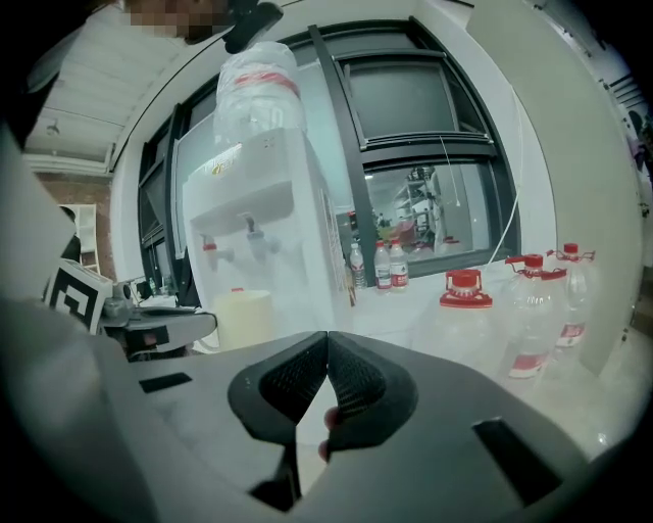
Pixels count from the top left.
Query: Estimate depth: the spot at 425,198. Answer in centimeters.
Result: 77.7 cm
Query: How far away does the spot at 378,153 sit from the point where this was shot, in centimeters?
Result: 62.9 cm
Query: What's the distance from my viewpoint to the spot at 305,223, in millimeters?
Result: 204 mm
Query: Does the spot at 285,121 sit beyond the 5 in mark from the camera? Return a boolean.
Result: True
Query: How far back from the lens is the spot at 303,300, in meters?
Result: 0.254 m
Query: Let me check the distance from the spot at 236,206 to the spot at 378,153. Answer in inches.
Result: 27.4 in
